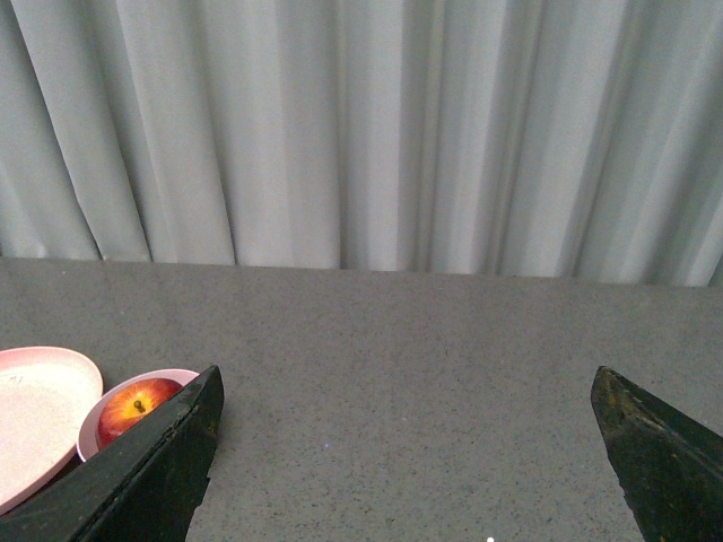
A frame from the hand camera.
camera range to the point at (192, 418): 8.3 centimeters
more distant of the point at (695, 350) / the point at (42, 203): the point at (42, 203)
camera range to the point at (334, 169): 66.6 centimeters
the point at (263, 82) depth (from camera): 59.7 centimeters
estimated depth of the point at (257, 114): 62.4 centimeters
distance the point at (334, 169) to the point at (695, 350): 53.7 centimeters
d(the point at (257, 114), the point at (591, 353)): 54.4 centimeters
